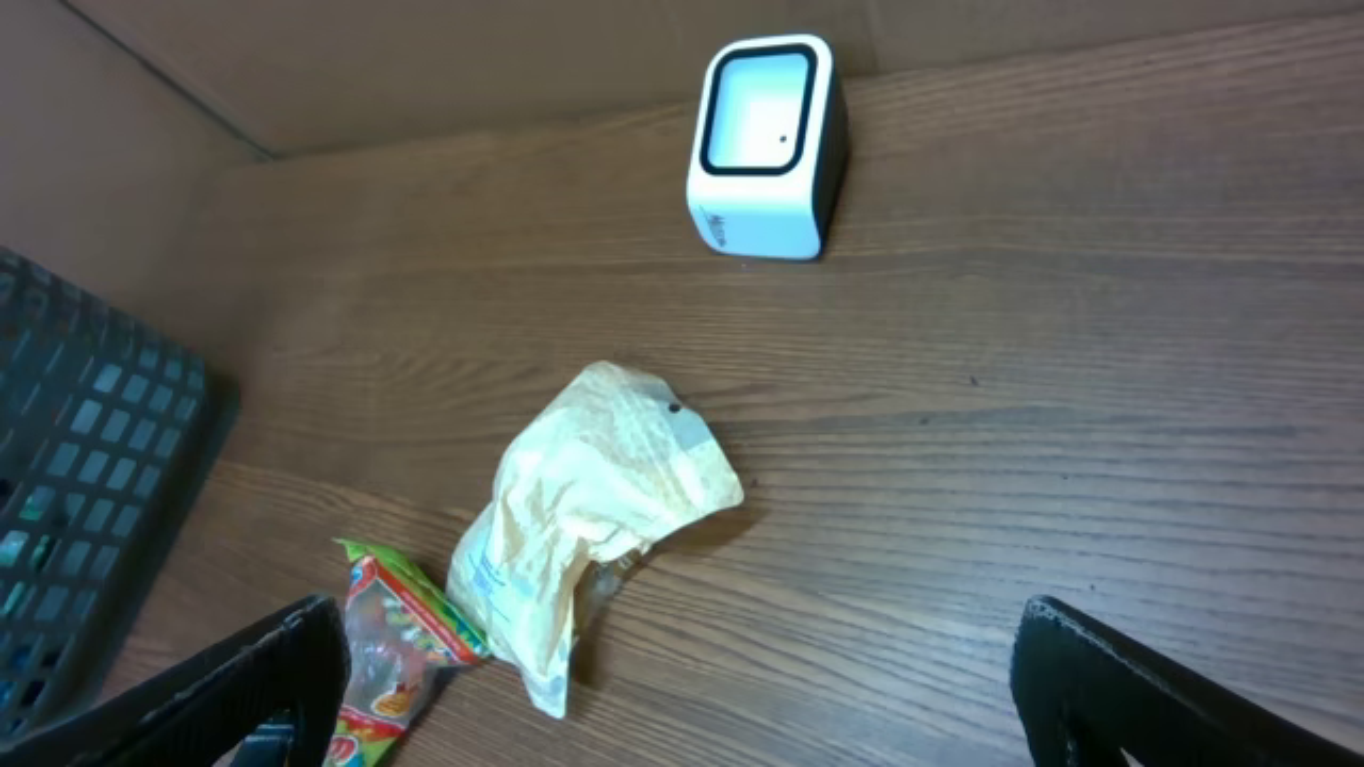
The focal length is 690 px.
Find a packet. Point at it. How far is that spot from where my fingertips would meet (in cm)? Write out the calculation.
Where the fingertips would meet: at (674, 633), depth ≈ 9.5 cm
Packet: at (612, 469), depth ≈ 39.7 cm
Forward = object depth − fingertip depth = 39.7 − 9.5 = 30.2 cm
Right of the fingertips ≈ -3.6 cm
Down from the fingertips ≈ 1.7 cm
Total distance = √(forward² + right² + down²) = √(30.2² + (-3.6)² + 1.7²) = 30.5 cm
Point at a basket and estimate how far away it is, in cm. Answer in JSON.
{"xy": [116, 408], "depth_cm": 57.3}
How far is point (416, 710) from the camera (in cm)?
44.2
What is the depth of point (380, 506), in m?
0.55
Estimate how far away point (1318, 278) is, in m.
0.34
